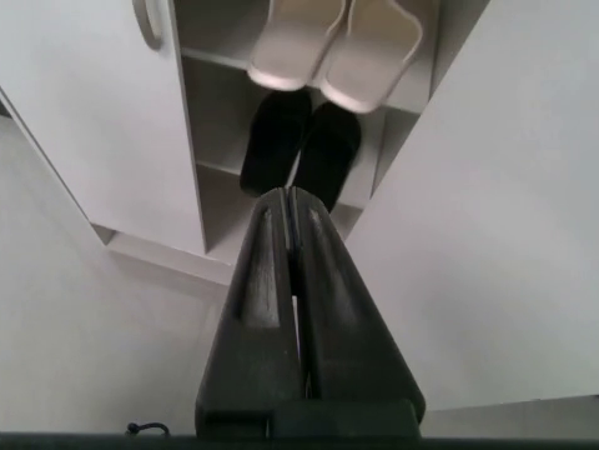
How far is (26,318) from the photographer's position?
966 mm

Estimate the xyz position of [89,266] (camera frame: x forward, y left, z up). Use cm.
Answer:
(103.2, 56.3, -11.3)

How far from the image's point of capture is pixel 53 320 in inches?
38.31

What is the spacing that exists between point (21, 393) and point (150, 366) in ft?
1.011

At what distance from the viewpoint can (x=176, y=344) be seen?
39.00 inches

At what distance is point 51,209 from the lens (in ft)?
3.476

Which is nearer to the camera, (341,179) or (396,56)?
(396,56)

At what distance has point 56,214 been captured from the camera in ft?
3.472

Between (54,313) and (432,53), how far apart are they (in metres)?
1.018

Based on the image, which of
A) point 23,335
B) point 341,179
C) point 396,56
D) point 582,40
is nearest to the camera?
point 582,40

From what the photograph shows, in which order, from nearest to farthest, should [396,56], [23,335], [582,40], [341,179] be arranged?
[582,40], [396,56], [341,179], [23,335]

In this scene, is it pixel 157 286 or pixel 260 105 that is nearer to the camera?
pixel 260 105

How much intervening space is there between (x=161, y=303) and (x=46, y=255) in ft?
1.113

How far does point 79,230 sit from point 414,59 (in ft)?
3.133

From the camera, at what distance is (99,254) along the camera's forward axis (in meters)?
1.047

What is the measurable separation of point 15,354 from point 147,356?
1.078 ft

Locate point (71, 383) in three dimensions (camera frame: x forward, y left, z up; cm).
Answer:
(92.4, 55.0, -38.2)

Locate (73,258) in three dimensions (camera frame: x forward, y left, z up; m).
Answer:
(1.031, 0.609, -0.090)

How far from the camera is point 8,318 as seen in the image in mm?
961

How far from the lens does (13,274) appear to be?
3.272 feet

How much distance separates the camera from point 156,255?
41.67 inches

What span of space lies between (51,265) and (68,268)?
0.142 ft

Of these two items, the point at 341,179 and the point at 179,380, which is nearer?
the point at 341,179
